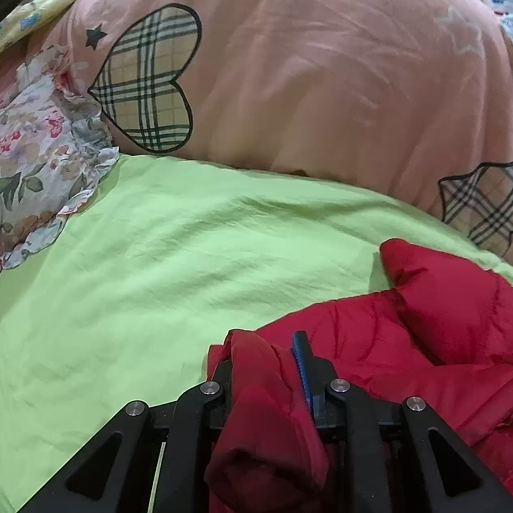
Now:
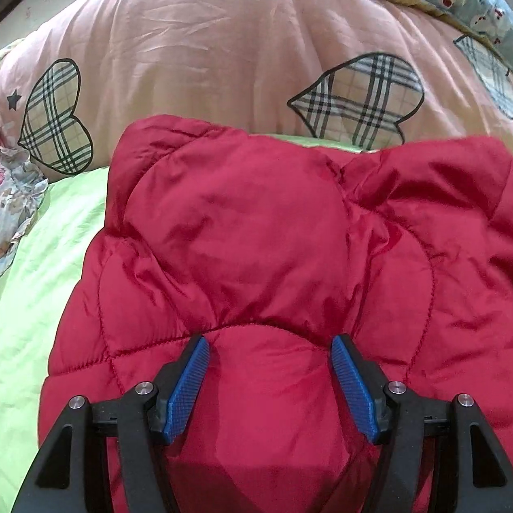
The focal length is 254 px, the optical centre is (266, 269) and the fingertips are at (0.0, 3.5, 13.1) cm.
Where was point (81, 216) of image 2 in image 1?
[166, 227]
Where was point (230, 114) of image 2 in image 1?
[378, 167]
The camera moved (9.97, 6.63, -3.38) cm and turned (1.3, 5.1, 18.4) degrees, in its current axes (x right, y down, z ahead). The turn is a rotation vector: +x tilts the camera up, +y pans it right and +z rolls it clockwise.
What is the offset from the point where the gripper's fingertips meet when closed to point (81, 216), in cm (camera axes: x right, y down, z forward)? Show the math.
In image 1: (166, 227)
Lens distortion: too large to triangulate
Depth: about 24.1 cm
Right of the camera: about -22.3 cm
Down from the camera: about -6.3 cm
Offset = (right, down, depth) - fingertips = (-22.3, -6.3, 24.1) - (0.0, 3.5, 13.1) = (-22.3, -9.8, 11.0) cm
Would closing now pinch that exact spot? no
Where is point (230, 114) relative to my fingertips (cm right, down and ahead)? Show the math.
In image 1: (378, 167)
Lens distortion: too large to triangulate
Depth: about 26.6 cm
Right of the camera: about -4.3 cm
Down from the camera: about -18.8 cm
Offset = (right, down, depth) - fingertips = (-4.3, -18.8, 26.6) - (0.0, 3.5, 13.1) = (-4.3, -22.3, 13.5) cm
Would closing now pinch that exact spot? no
